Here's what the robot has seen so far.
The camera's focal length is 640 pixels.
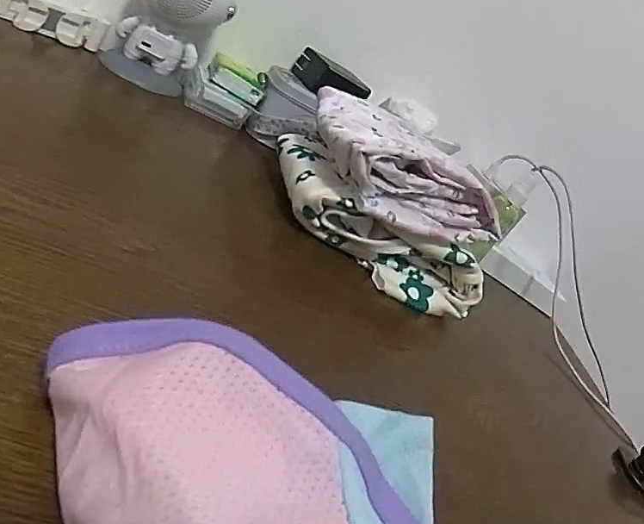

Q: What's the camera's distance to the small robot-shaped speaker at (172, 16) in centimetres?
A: about 50.9 centimeters
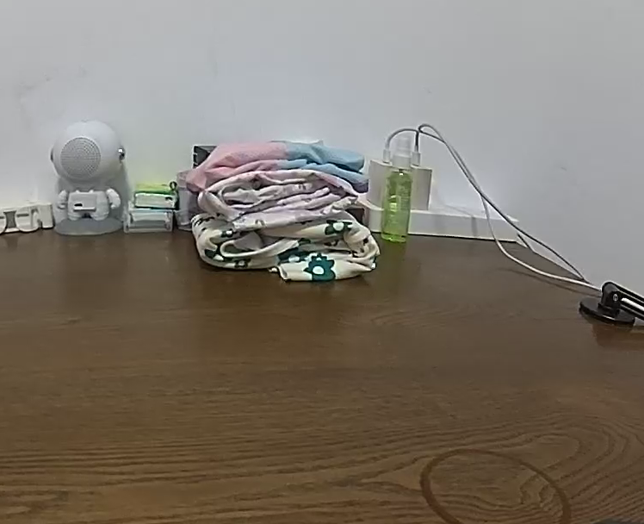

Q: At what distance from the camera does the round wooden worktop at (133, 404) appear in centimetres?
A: about 33.5 centimeters
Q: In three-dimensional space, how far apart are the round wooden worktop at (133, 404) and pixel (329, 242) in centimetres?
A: about 30.2 centimeters
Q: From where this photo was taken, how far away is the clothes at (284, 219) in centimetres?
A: about 56.4 centimeters
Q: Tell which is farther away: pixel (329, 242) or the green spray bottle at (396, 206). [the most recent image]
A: the green spray bottle at (396, 206)
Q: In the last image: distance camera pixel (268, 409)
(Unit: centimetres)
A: about 34.6 centimeters
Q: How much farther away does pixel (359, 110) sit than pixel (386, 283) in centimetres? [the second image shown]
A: about 22.2 centimeters
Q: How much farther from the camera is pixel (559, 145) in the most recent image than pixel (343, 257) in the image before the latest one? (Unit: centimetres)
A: 43.5 centimeters
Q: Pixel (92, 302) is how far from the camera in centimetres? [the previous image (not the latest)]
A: about 24.6 centimeters
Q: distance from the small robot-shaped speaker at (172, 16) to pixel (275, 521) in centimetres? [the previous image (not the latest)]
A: about 46.7 centimeters
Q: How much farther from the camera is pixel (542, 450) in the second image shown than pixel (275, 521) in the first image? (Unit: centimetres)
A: 18.4 centimeters
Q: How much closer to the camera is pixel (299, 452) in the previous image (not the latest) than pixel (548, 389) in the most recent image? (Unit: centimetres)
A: 23.8 centimeters
